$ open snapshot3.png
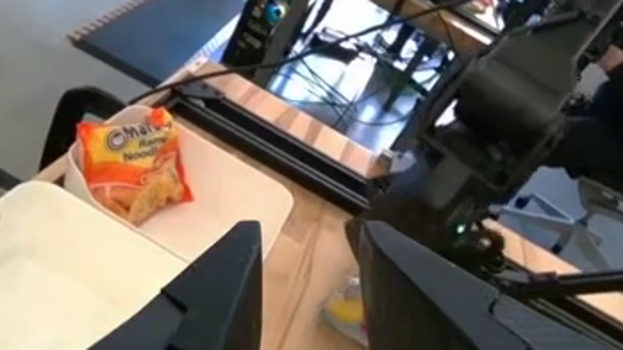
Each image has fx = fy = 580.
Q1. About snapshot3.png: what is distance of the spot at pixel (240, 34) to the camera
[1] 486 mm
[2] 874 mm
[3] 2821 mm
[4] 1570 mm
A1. 3

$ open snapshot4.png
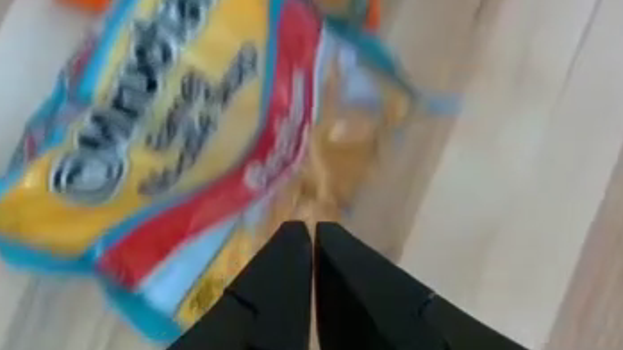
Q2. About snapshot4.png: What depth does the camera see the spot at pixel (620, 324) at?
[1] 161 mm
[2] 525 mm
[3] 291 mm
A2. 3

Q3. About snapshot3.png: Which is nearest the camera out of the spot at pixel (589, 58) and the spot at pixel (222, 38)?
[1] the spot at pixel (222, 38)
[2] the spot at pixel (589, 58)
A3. 2

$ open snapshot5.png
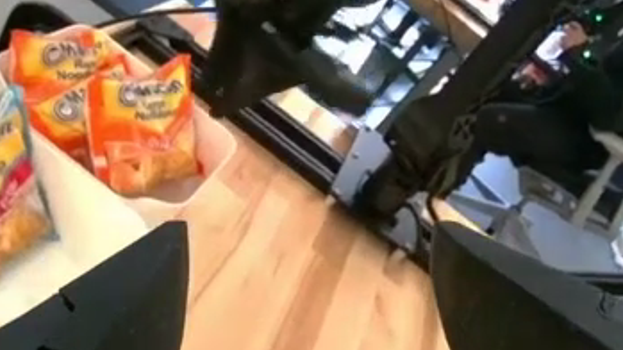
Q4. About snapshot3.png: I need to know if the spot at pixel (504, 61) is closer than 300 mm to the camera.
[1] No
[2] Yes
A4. 1

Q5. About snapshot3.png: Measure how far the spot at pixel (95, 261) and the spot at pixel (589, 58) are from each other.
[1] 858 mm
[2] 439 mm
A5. 2

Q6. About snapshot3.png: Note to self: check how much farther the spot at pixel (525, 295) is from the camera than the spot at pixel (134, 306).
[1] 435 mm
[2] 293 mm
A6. 2

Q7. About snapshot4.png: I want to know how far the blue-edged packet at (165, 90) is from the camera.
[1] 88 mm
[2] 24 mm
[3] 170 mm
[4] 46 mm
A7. 3

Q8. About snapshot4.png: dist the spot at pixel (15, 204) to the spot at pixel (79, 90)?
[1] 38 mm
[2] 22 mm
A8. 1

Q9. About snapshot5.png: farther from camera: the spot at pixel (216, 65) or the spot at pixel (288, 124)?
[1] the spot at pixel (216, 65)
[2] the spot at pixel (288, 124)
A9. 2

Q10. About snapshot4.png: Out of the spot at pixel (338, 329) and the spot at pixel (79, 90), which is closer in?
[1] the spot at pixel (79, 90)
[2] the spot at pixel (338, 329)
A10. 2

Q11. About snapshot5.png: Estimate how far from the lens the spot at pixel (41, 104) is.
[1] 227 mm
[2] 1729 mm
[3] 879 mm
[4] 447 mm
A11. 4

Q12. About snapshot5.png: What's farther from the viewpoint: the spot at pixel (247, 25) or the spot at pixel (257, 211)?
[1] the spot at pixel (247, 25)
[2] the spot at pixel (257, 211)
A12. 2

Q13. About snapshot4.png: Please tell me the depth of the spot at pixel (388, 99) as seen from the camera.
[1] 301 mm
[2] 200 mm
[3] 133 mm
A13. 2

